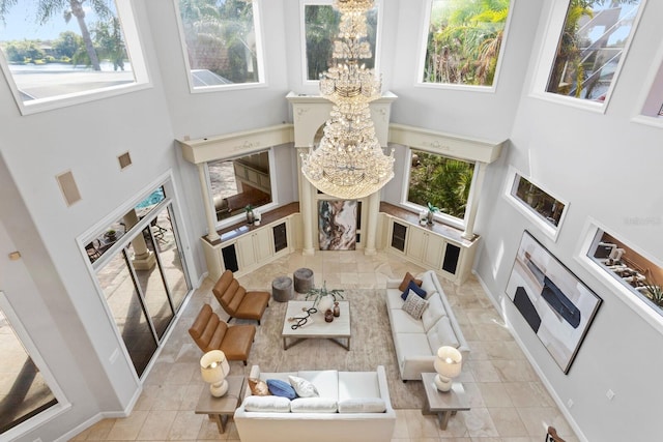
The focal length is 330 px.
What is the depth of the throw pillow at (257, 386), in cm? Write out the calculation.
Endpoints: (248, 387), (268, 387)
Real span ≈ 29.0 cm
Span in the image = 268 - 248 = 20 px
Depth = focal length · real span / span in the image = 330 · 29.0 / 20 = 478.5 cm
